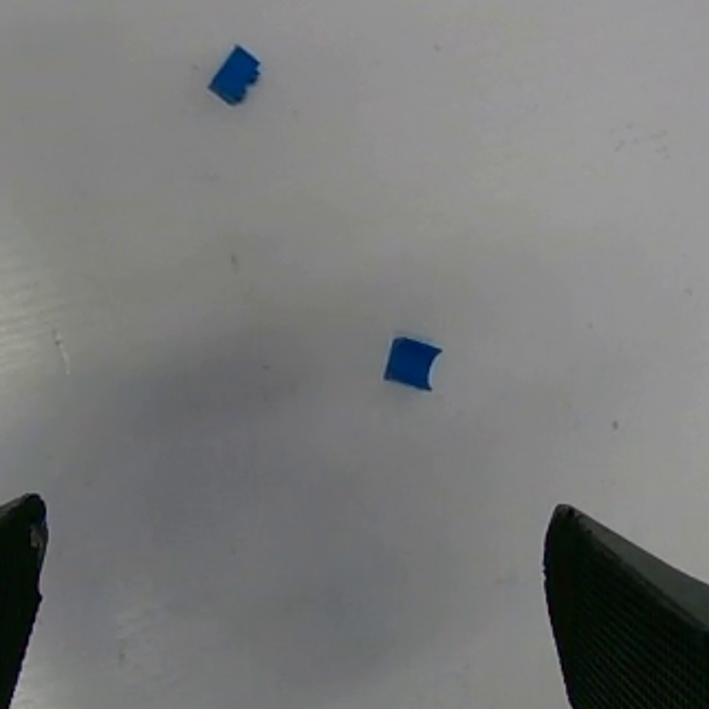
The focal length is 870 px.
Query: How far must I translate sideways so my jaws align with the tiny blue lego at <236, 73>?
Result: Something like 2.6 cm left.
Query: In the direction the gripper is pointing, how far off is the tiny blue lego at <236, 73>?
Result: 18.6 cm in the pointing direction.
